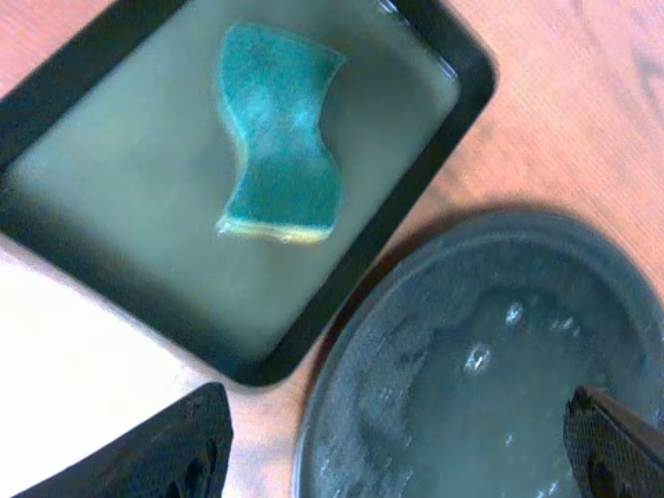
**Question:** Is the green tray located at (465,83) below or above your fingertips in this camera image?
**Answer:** Above.

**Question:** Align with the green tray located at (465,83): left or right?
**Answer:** Right.

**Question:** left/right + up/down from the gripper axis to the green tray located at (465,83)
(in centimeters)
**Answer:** Right: 5.1 centimeters, then up: 3.6 centimeters.

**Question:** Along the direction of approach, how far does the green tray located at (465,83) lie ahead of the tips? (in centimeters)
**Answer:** ~29.1 centimeters.

